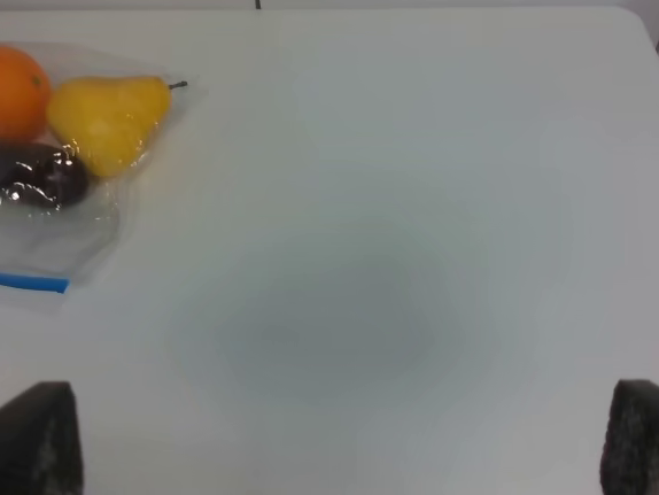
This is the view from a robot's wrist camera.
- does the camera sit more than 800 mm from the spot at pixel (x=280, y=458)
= no
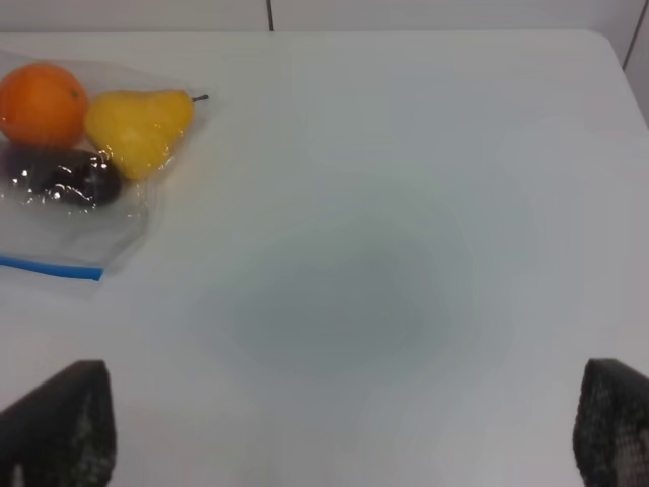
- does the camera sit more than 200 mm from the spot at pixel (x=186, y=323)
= yes
